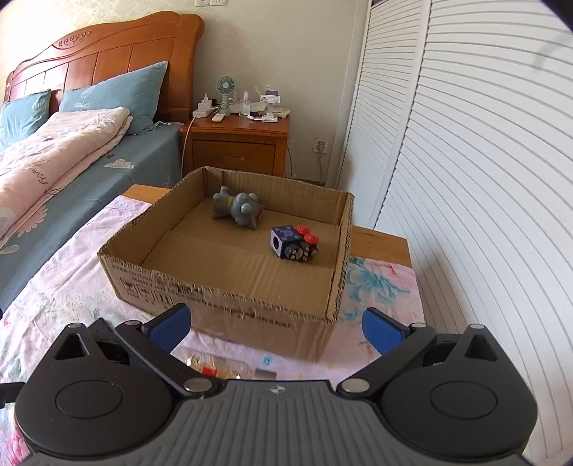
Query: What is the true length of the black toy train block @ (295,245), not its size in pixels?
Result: 6 centimetres
